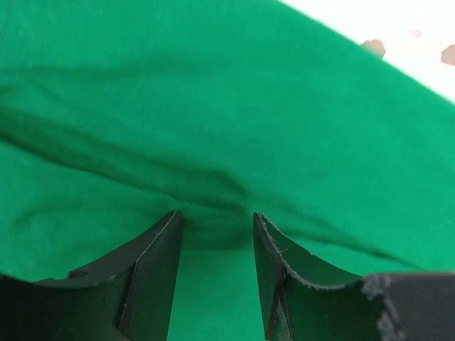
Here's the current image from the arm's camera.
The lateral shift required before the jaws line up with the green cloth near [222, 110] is 3mm right.
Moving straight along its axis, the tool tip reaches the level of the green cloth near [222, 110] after 45mm.
